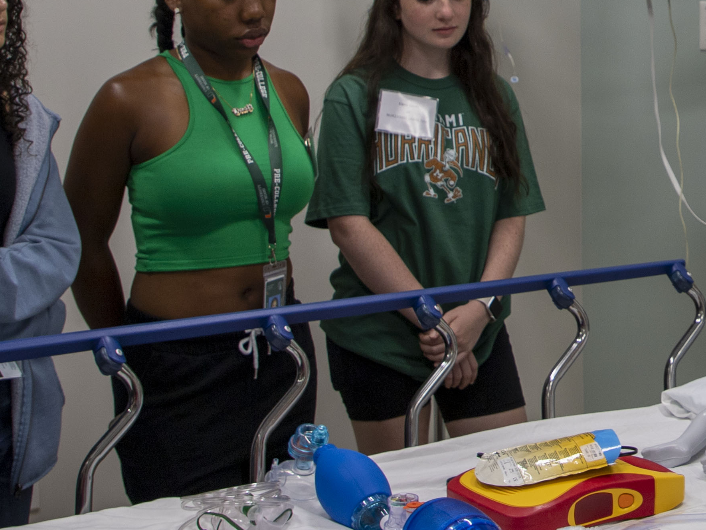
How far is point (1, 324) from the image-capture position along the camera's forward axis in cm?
213

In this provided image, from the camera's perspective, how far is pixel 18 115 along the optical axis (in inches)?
87.7

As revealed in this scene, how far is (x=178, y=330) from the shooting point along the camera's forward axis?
6.60ft

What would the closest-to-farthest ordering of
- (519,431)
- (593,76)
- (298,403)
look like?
1. (519,431)
2. (298,403)
3. (593,76)

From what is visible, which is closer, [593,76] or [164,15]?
[164,15]

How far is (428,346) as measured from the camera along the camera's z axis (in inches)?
98.7

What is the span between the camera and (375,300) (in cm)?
216

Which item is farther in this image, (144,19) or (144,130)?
(144,19)

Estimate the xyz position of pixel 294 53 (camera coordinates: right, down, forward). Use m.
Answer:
(-0.15, -0.56, 3.68)

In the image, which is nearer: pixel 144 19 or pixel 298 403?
pixel 298 403

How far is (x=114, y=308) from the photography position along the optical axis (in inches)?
112

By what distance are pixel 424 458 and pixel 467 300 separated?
0.69m

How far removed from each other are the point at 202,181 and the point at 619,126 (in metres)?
1.81

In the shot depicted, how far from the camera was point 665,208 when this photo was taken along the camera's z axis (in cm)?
389

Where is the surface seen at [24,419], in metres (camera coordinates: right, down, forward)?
(-0.49, 0.23, 2.14)

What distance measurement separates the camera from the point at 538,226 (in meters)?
4.14

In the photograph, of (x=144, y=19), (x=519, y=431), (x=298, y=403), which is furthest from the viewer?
(x=144, y=19)

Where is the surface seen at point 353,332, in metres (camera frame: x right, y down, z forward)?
(0.00, 0.14, 2.77)

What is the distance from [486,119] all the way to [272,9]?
53 cm

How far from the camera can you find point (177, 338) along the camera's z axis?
6.65ft

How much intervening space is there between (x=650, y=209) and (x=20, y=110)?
2196 mm

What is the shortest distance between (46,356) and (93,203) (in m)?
0.70

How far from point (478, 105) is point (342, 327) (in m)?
0.55
